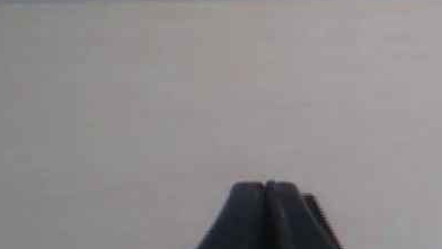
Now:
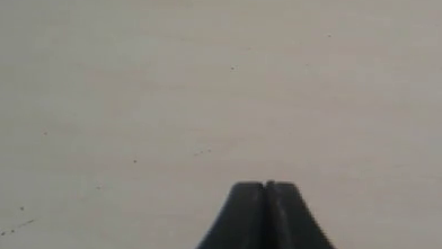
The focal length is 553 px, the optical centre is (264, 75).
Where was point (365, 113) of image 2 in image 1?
[94, 211]
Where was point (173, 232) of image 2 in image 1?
out of view
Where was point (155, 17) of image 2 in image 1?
out of view
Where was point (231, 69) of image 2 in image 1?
out of view
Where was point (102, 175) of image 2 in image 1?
out of view
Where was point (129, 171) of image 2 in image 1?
out of view
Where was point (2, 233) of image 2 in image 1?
out of view
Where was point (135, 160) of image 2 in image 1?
out of view
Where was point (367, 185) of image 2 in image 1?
out of view
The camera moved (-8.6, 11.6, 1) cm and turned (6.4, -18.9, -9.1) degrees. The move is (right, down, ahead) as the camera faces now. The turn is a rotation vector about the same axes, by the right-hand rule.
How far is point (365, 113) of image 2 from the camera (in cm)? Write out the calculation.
Same point in image 1: (94, 211)
Lens distortion: small
With the camera's turn undone = (94, 211) rotated by (-6.4, 18.9, 9.1) degrees = (255, 256)
Disparity in y = 256 − 113 = 143 px
Pixels from centre = 256 − 75 = 181 px
Depth = (focal length × move down − pixels from centre × move ahead) / disparity = (553 × 11.6 − 181 × 1) / 143 = (6414.8 − 181) / 143 = 6233.8 / 143 = 43.6 cm
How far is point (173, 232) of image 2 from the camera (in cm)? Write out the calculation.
Same point in image 1: out of view, so can't triangulate
Estimated depth ≈ 31.4 cm
